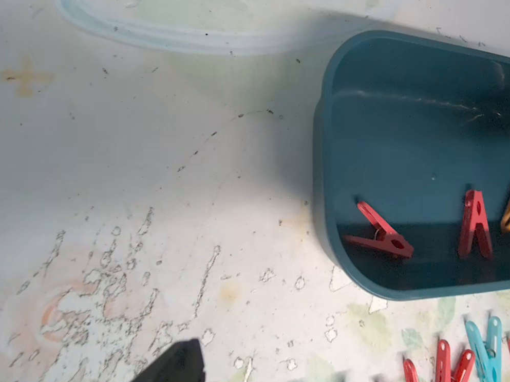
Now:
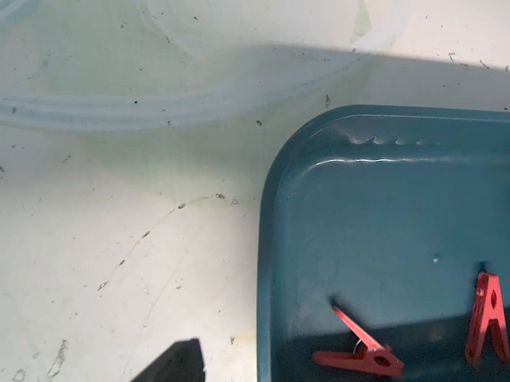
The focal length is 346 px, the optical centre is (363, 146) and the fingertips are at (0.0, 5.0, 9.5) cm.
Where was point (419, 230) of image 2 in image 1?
[421, 154]
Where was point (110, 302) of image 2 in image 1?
[186, 182]
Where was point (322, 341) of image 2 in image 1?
[347, 229]
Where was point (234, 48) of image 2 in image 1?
[279, 5]
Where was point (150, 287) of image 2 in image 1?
[217, 174]
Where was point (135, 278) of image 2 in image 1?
[206, 165]
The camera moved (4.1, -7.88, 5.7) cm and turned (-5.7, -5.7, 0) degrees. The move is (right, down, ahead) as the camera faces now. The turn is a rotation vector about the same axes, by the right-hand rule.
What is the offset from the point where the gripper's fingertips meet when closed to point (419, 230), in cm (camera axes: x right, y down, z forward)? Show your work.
In image 1: (421, 154)
Lens distortion: small
Without the rotation = (421, 154) rotated by (5.7, 5.7, 0) degrees = (457, 119)
Disparity in y = 119 - 230 = -111 px
Pixels from centre = 119 - 146 = -27 px
Depth = (focal length * move down - pixels from centre * move ahead) / disparity = (346 * (-7.88) - (-27) * 5.7) / (-111) = (-2726.48 - (-153.9)) / (-111) = -2572.58 / (-111) = 23.2 cm
Right of the camera ≈ 3.8 cm
Down from the camera ≈ 5.3 cm
From the fingertips = (right, down, depth) - fingertips = (3.8, 5.3, 23.2) - (0.0, 5.0, 9.5) = (3.8, 0.3, 13.7) cm
Between the fingers? no
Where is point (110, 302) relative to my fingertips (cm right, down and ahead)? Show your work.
In image 1: (186, 182)
Lens distortion: small
Without the rotation = (186, 182) rotated by (5.7, 5.7, 0) degrees = (228, 147)
Disparity in y = 147 - 302 = -155 px
Pixels from centre = 147 - 146 = 1 px
Depth = (focal length * move down - pixels from centre * move ahead) / disparity = (346 * (-7.88) - 1 * 5.7) / (-155) = (-2726.48 - 5.7) / (-155) = -2732.18 / (-155) = 17.6 cm
Right of the camera ≈ -12.8 cm
Down from the camera ≈ 7.4 cm
From the fingertips = (right, down, depth) - fingertips = (-12.8, 7.4, 17.6) - (0.0, 5.0, 9.5) = (-12.8, 2.4, 8.1) cm
Between the fingers? no
